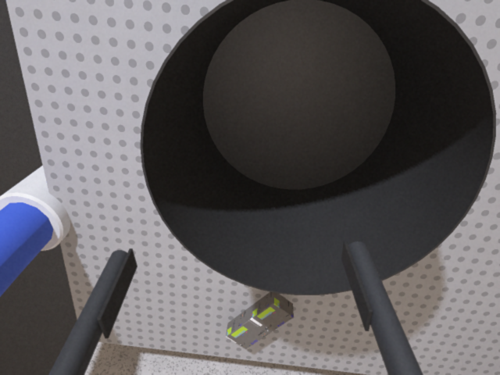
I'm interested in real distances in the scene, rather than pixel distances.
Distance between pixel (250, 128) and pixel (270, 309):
25.6 cm
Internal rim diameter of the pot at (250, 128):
22.2 cm
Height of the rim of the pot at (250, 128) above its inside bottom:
15.2 cm
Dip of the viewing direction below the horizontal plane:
61 degrees
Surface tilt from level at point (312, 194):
84 degrees
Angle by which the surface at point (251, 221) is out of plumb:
5 degrees
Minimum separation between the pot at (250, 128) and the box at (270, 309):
16.2 cm
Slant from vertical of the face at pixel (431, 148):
5 degrees
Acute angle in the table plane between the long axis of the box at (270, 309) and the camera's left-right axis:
48 degrees
